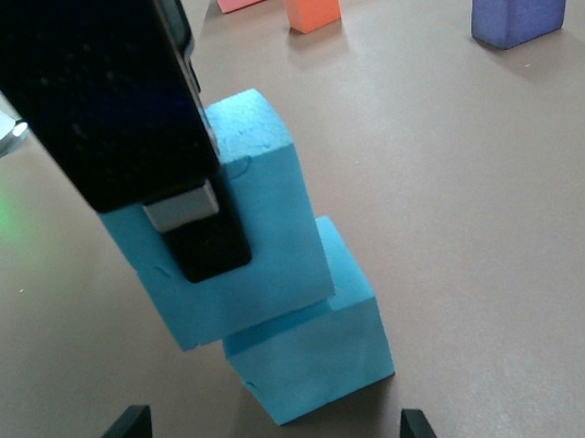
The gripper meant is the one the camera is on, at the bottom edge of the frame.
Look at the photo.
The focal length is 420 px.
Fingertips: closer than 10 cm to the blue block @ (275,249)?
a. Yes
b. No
a. Yes
